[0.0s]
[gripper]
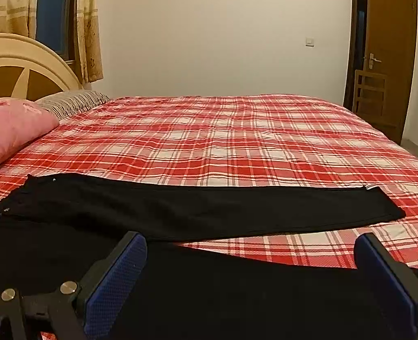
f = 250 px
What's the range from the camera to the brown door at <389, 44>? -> 1.83 m
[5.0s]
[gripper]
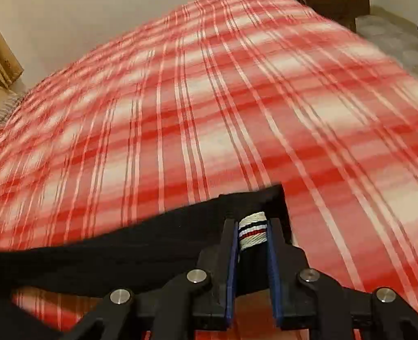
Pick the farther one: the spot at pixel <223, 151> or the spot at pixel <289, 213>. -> the spot at pixel <223, 151>
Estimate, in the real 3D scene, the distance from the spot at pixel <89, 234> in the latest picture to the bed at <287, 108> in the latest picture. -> 0.33 m
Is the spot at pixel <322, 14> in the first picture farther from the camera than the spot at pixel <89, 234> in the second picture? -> yep
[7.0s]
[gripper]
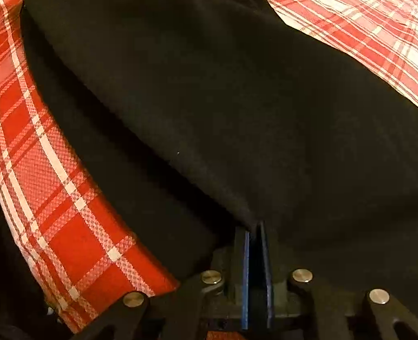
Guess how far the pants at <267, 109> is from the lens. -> 0.15 m
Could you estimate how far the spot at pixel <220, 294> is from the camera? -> 0.08 m
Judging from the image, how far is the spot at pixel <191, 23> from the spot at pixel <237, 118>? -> 0.09 m
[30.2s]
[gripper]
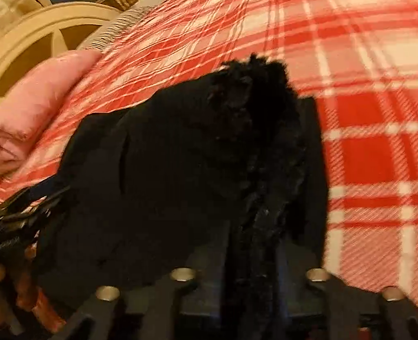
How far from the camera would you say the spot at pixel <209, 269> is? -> 0.08 m
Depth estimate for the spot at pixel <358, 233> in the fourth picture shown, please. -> 0.11 m
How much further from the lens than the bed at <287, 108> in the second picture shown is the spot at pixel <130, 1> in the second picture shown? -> 1.37 m
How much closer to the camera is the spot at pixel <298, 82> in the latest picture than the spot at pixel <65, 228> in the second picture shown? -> 0.15 m
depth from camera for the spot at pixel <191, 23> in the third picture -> 0.17 m
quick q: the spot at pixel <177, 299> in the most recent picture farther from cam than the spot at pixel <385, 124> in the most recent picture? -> nope
